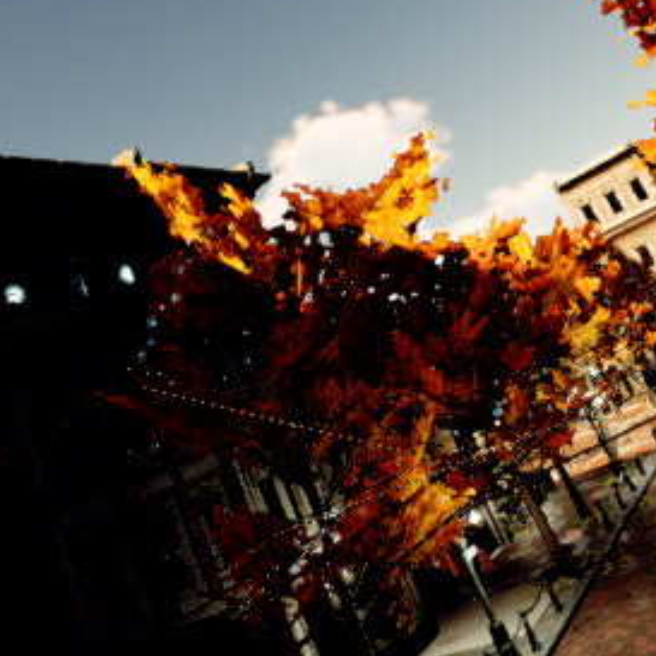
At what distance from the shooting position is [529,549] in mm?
26620

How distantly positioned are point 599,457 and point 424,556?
24.0 meters

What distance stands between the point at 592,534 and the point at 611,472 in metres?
8.47

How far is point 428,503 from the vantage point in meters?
15.1

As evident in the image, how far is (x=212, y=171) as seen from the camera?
22.1 metres

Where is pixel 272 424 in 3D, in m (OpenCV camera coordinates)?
(-0.92, 1.45, 12.77)

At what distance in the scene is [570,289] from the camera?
101ft

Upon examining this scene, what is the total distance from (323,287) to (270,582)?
528 cm

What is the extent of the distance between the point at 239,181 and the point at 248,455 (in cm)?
1104

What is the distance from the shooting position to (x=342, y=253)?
14366mm

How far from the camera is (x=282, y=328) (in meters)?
13.7

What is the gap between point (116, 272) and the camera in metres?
18.9

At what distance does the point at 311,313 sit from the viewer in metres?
13.7

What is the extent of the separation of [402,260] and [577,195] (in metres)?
37.3

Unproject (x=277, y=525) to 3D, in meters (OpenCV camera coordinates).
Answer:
(-1.09, 3.98, 16.90)

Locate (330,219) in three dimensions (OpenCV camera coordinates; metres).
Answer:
(0.03, -2.01, 13.64)

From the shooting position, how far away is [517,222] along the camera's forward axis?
22006mm
